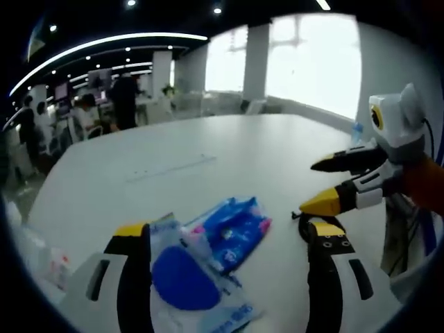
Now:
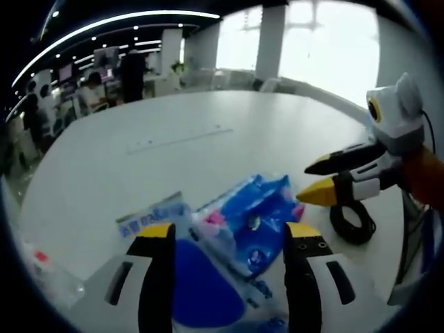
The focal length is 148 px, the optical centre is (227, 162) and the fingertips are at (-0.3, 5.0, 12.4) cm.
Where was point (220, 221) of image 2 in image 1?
[202, 232]
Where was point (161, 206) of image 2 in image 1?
[157, 223]
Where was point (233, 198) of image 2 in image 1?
[212, 215]
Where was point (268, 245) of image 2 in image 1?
[237, 249]
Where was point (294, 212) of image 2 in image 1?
[261, 225]
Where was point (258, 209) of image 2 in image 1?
[229, 223]
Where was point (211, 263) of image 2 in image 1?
[196, 263]
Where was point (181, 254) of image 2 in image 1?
[173, 257]
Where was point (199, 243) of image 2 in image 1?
[187, 248]
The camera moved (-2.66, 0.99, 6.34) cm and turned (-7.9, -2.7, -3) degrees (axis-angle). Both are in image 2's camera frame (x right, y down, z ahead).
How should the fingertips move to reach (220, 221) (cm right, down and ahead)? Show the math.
Match in image 1: (202, 232)
Lens distortion: too large to triangulate
Estimated depth ≈ 16.3 cm
Right of the camera ≈ -0.9 cm
Down from the camera ≈ 6.9 cm
From the fingertips = (right, down, depth) - fingertips = (-0.9, 6.9, 16.3) - (-0.3, 5.0, 12.4) = (-0.6, 1.9, 3.9) cm
Would the fingertips close on that exact spot? no
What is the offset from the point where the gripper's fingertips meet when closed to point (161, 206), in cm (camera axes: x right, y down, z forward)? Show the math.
Match in image 1: (157, 223)
Lens distortion: too large to triangulate
Estimated depth ≈ 16.3 cm
Right of the camera ≈ -8.1 cm
Down from the camera ≈ 5.4 cm
From the fingertips = (right, down, depth) - fingertips = (-8.1, 5.4, 16.3) - (-0.3, 5.0, 12.4) = (-7.8, 0.4, 3.9) cm
Would the fingertips close on that exact spot? no
